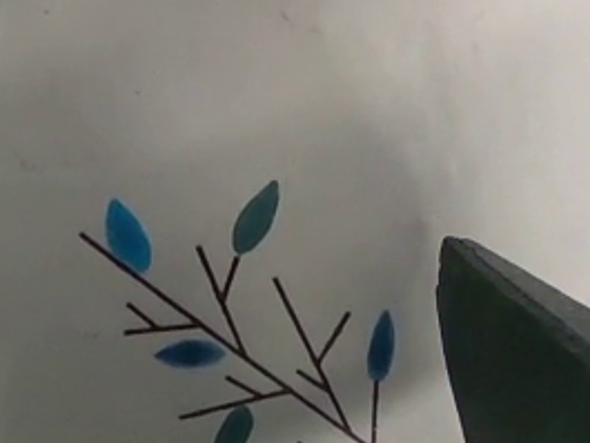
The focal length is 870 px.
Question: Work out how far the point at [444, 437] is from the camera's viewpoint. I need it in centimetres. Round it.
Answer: Around 18 centimetres.

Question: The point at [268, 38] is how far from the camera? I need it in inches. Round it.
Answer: Around 6 inches.

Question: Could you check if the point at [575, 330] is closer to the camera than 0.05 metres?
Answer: No.

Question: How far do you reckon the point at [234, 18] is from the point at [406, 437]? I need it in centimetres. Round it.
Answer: Around 9 centimetres.

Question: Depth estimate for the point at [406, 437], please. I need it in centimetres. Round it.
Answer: Around 18 centimetres.

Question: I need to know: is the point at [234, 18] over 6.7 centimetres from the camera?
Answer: Yes.

